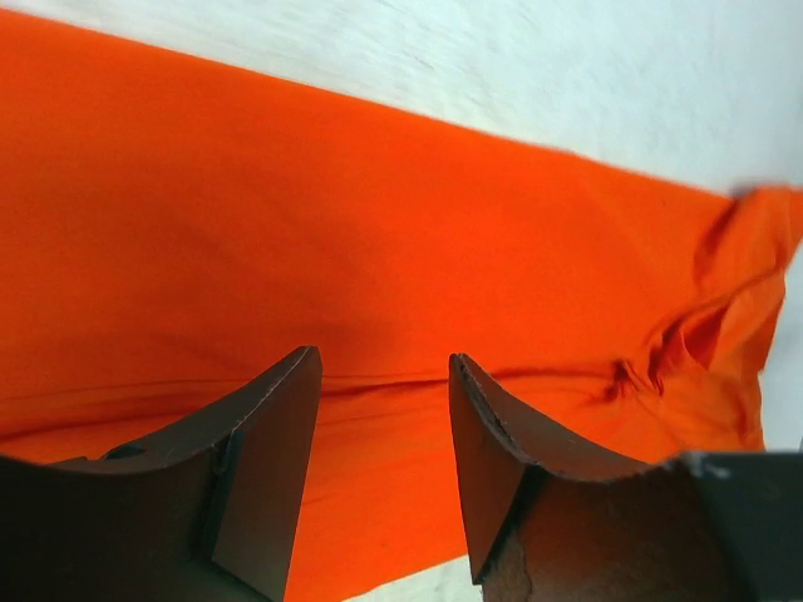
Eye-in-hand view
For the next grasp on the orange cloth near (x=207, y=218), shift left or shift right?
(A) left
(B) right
(A) left
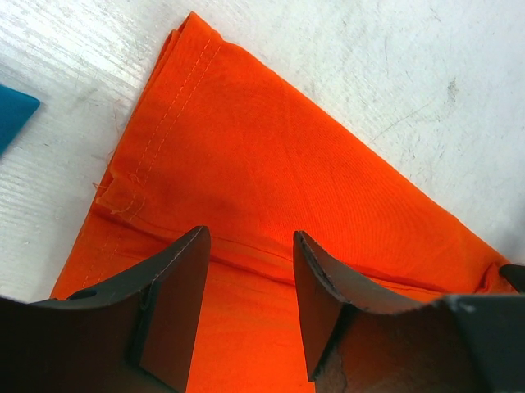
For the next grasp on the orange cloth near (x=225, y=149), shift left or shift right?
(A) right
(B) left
(B) left
